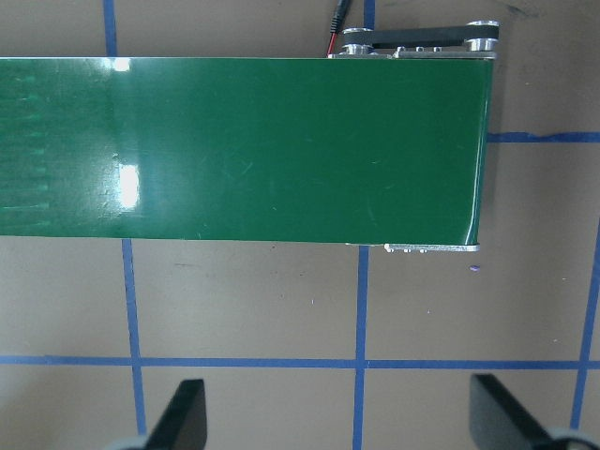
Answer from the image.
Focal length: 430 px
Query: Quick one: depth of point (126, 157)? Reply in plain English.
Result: Point (126, 157) has a depth from the camera of 14.3 in.
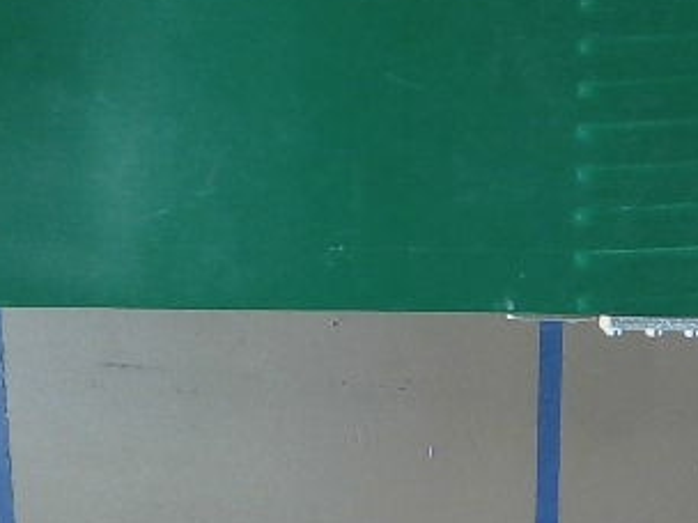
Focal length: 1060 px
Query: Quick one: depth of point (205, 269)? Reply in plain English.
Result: Point (205, 269) has a depth from the camera of 15.3 in.
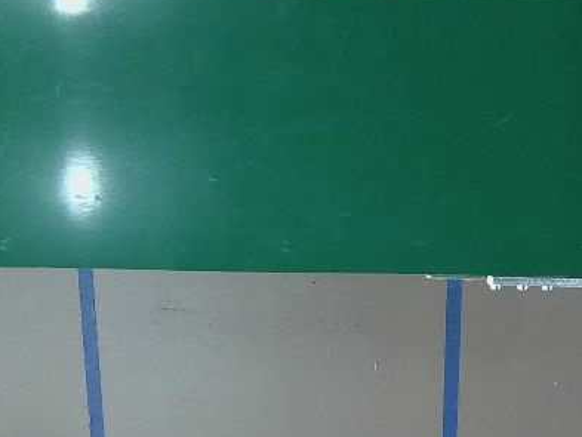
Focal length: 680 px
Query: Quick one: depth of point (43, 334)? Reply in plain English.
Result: Point (43, 334) has a depth from the camera of 19.1 in.
